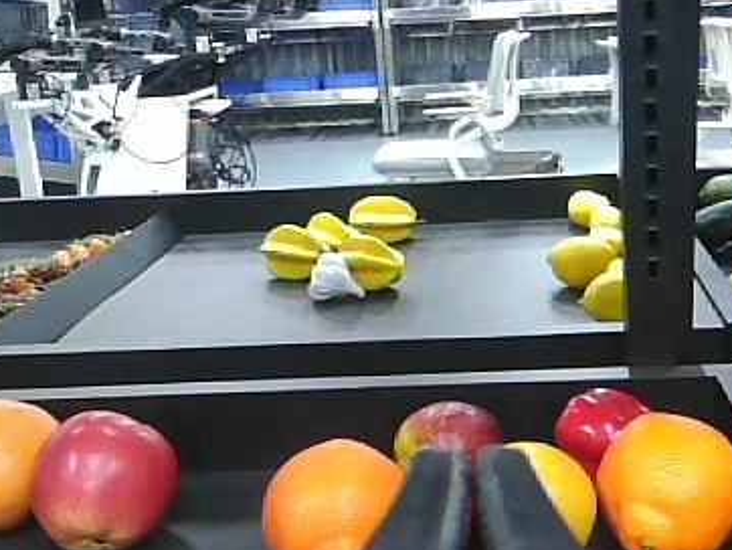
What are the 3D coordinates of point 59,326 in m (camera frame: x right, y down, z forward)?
(-0.344, 0.058, 1.194)

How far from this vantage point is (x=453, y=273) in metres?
1.279

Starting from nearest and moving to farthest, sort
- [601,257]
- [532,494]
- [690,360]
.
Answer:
1. [532,494]
2. [690,360]
3. [601,257]

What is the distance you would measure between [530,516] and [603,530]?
60.3 centimetres

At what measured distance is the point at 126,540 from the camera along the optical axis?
698 millimetres

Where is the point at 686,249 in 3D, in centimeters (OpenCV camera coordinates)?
(24.6, -2.0, 75.2)

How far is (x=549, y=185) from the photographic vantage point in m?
1.481

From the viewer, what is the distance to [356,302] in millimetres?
1207

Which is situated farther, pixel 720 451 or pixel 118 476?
pixel 118 476

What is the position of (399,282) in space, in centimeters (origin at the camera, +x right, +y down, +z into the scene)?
(4.3, 0.9, 127.2)

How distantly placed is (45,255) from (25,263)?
0.140m

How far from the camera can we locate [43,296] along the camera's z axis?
1196 millimetres

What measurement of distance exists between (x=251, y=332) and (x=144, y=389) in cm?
31.9

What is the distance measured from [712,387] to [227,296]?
2.269ft

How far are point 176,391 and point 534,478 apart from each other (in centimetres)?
72.5

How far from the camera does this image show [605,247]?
1147 mm

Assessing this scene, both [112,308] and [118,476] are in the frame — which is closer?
[118,476]

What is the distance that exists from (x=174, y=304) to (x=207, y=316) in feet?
0.247

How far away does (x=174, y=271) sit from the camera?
4.638ft

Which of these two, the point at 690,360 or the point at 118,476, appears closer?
the point at 118,476

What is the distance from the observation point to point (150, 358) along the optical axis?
916 mm

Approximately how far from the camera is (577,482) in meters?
0.617

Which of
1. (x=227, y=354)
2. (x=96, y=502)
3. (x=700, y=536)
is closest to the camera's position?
(x=700, y=536)
